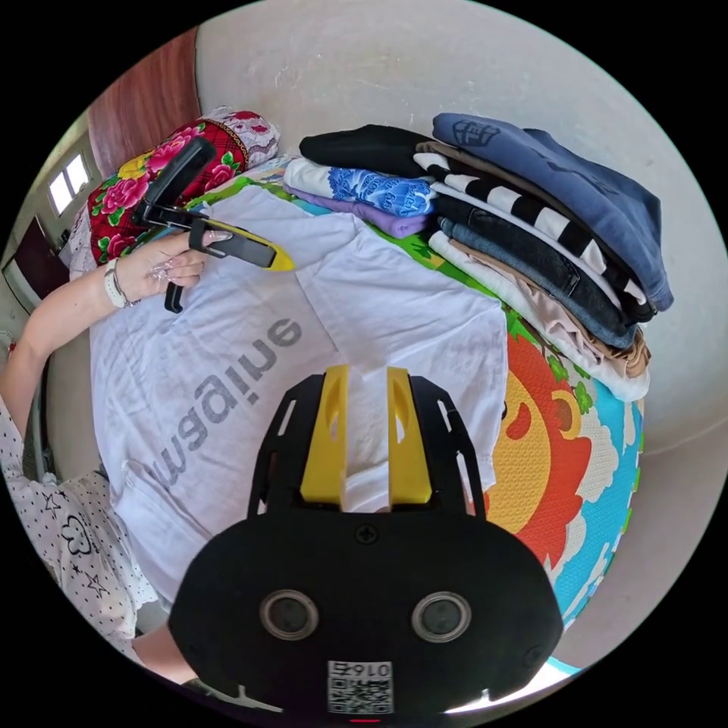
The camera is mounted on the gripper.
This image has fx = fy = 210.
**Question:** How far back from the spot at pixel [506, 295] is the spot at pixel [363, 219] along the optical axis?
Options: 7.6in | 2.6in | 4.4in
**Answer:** 4.4in

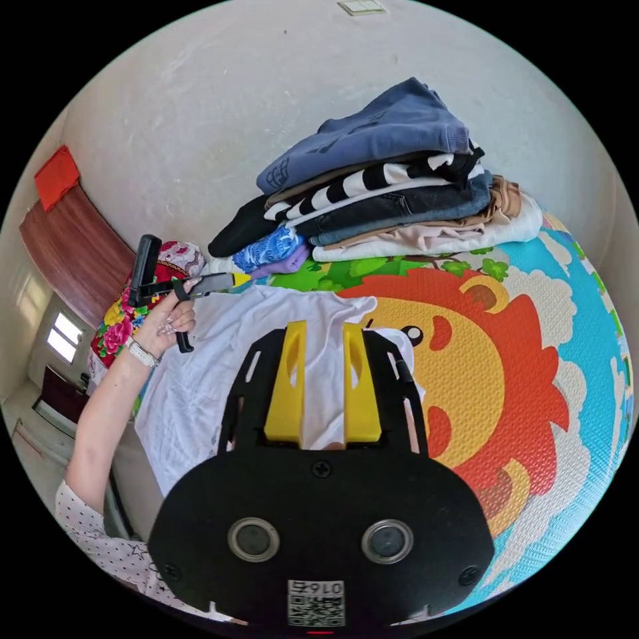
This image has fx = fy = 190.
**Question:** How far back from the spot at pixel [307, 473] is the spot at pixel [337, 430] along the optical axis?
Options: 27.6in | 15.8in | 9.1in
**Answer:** 9.1in

